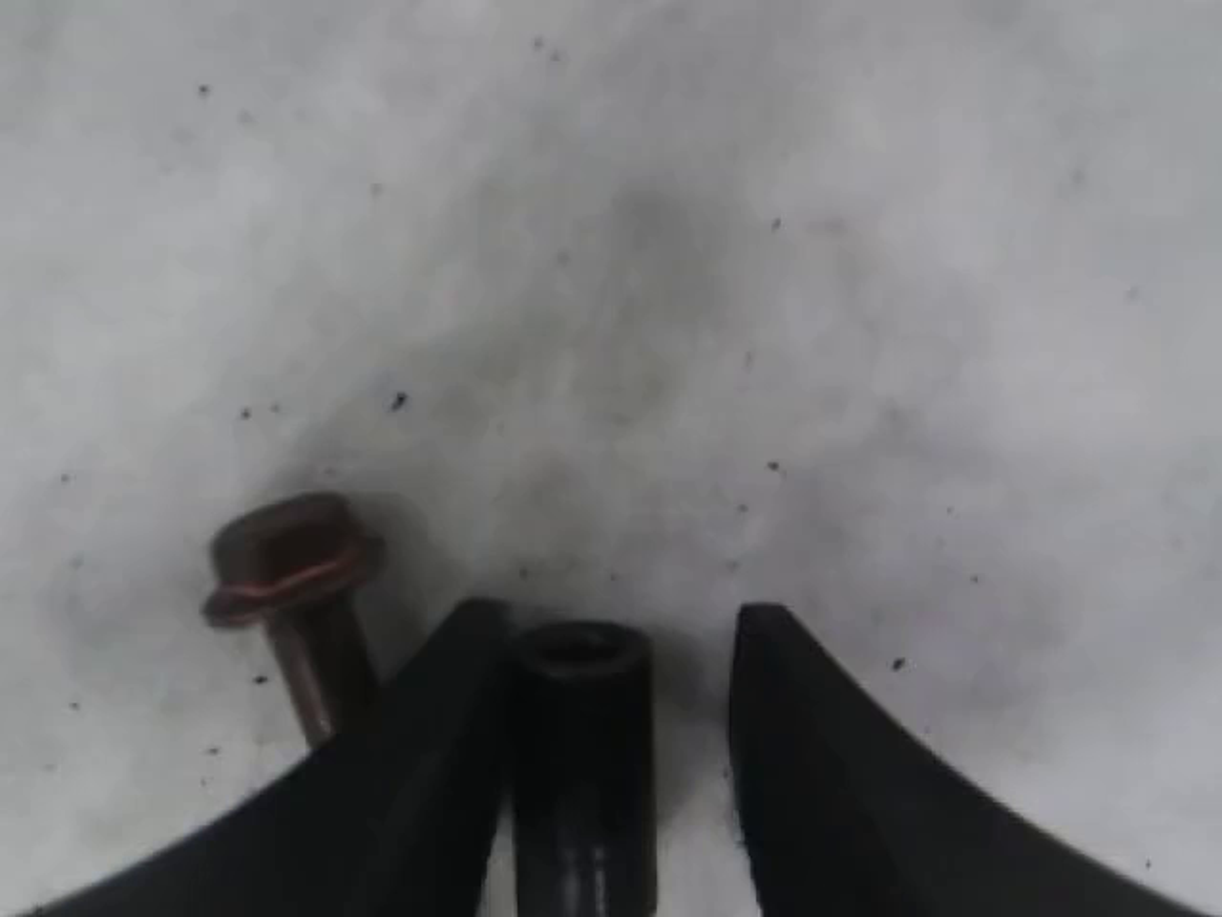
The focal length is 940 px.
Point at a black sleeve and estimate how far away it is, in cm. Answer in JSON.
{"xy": [583, 767], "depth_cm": 10.7}
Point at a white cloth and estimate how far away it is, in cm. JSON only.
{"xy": [764, 230], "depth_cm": 12.0}
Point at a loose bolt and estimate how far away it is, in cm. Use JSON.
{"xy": [296, 583], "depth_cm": 10.5}
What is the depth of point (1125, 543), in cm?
13.1
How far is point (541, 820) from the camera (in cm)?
10.9
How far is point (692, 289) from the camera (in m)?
0.12
